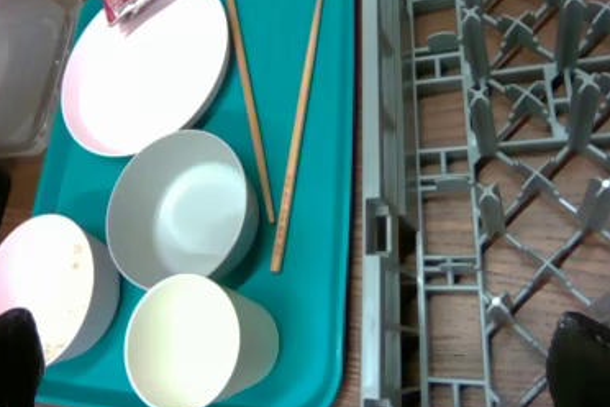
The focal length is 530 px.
compared to the white cup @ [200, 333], the white bowl @ [51, 276] is more to the left in this shot.
toward the white cup, the camera-relative depth direction for the white bowl @ [51, 276]: closer
